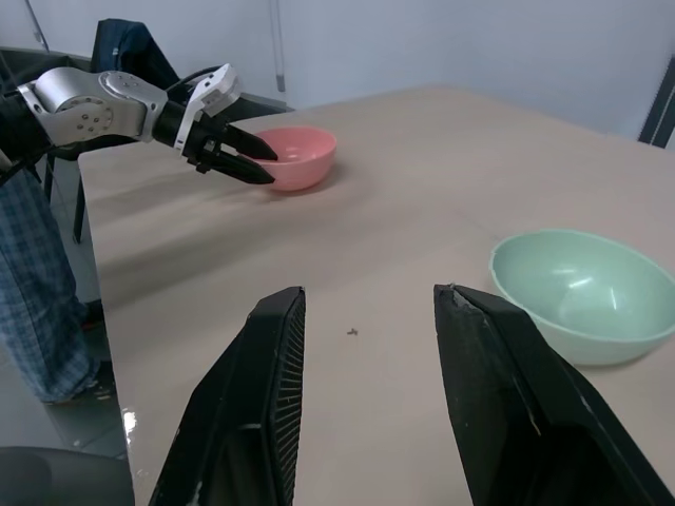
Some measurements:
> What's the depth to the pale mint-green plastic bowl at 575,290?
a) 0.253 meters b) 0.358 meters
b
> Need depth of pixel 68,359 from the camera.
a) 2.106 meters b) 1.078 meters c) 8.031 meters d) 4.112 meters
b
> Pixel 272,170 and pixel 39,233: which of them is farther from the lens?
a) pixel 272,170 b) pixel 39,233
b
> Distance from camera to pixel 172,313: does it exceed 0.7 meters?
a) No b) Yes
a
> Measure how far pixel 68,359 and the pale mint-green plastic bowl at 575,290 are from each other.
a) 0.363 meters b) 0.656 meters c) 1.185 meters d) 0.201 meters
c
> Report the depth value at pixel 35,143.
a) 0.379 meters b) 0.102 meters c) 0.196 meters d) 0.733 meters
a
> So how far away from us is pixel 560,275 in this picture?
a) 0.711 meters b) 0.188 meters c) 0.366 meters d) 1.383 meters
c
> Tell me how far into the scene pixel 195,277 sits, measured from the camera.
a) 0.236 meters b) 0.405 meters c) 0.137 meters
b
